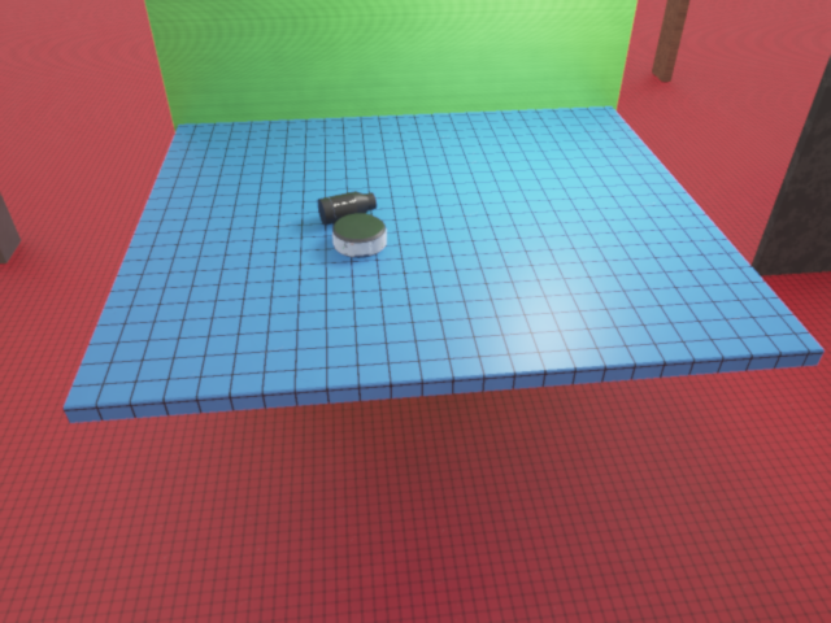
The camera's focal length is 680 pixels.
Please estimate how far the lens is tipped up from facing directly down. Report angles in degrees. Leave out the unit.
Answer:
51
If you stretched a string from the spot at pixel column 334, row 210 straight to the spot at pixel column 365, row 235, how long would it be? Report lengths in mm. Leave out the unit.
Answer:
97
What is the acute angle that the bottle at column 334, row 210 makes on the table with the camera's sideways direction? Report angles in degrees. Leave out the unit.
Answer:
24
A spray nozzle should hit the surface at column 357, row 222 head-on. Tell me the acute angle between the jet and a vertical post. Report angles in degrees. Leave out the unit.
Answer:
0
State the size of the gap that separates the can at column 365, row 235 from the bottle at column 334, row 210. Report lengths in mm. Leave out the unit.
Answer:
20
